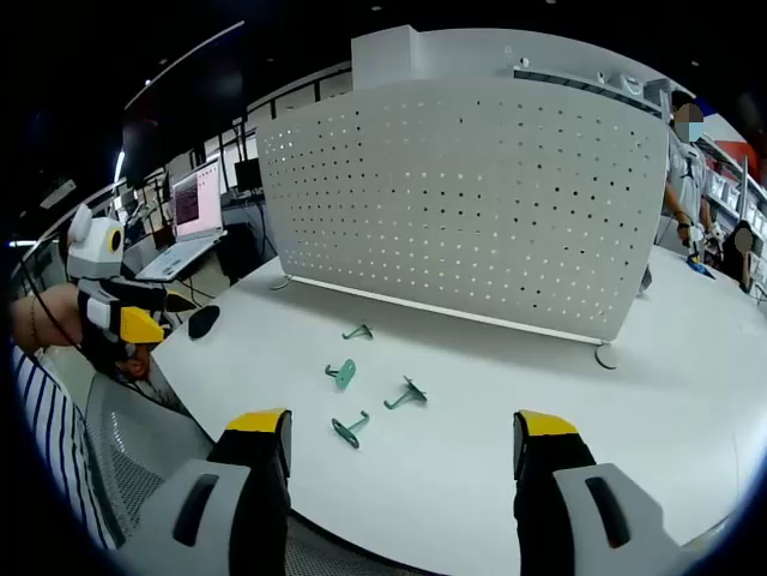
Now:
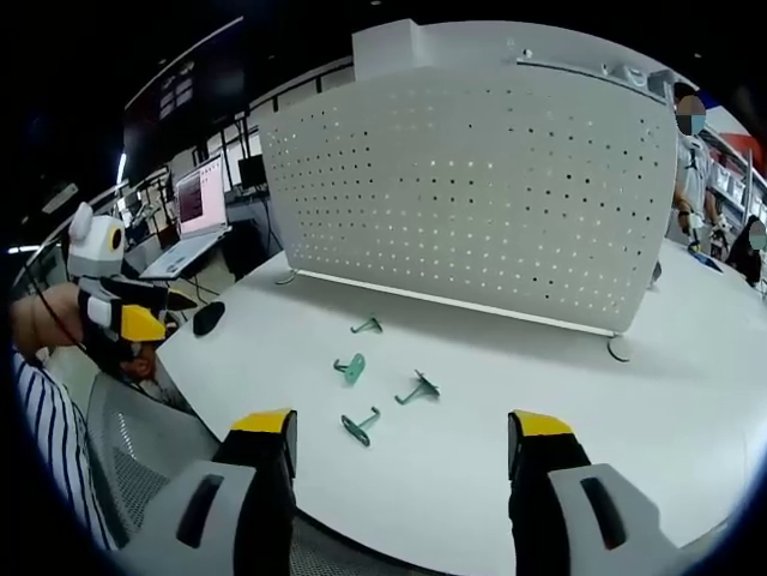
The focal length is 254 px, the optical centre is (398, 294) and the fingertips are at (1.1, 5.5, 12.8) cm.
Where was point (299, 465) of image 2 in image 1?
[293, 464]
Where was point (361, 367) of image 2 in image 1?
[351, 372]
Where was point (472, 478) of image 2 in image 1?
[464, 483]
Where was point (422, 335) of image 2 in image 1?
[411, 342]
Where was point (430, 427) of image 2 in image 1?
[420, 432]
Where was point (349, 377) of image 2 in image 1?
[340, 382]
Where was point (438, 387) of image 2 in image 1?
[425, 392]
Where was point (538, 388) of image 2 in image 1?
[524, 394]
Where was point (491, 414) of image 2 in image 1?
[481, 421]
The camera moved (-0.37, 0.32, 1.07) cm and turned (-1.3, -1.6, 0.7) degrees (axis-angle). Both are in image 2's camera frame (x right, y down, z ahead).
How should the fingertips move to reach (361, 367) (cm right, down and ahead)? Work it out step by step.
Match in image 1: (351, 372)
Lens distortion: small
With the camera's turn undone = (351, 372) rotated by (1.3, 1.6, -0.7) degrees = (359, 366)
Disparity in x = 359 - 361 = -2 px, too small to triangulate
Depth ≈ 31.9 cm
Right of the camera ≈ -4.9 cm
Down from the camera ≈ 9.5 cm
Offset = (right, down, depth) - fingertips = (-4.9, 9.5, 31.9) - (1.1, 5.5, 12.8) = (-6.0, 4.0, 19.1) cm
Between the fingers? no
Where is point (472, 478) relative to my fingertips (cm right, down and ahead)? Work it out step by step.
Match in image 1: (464, 483)
Lens distortion: too large to triangulate
Depth ≈ 19.2 cm
Right of the camera ≈ 7.2 cm
Down from the camera ≈ 17.9 cm
Offset = (right, down, depth) - fingertips = (7.2, 17.9, 19.2) - (1.1, 5.5, 12.8) = (6.1, 12.4, 6.4) cm
Between the fingers? no
